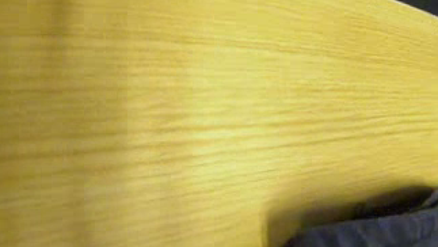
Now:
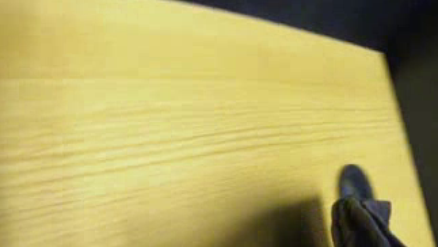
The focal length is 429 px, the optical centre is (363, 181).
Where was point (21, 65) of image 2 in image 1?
[222, 39]
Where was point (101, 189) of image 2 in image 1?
[292, 164]
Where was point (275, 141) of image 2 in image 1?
[428, 130]
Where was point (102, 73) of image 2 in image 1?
[295, 54]
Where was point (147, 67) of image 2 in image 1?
[332, 51]
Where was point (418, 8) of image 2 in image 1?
out of view
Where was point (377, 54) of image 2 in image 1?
out of view
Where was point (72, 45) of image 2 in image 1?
[268, 24]
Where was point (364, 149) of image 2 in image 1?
out of view
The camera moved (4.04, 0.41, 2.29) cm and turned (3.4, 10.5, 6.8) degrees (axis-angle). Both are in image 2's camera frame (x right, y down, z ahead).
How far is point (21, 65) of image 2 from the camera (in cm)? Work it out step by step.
Same point in image 1: (222, 39)
Lens distortion: too large to triangulate
Depth by eye ≈ 11.7 cm
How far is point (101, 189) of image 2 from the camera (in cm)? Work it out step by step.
Same point in image 1: (292, 164)
Lens distortion: too large to triangulate
Depth by eye ≈ 14.4 cm
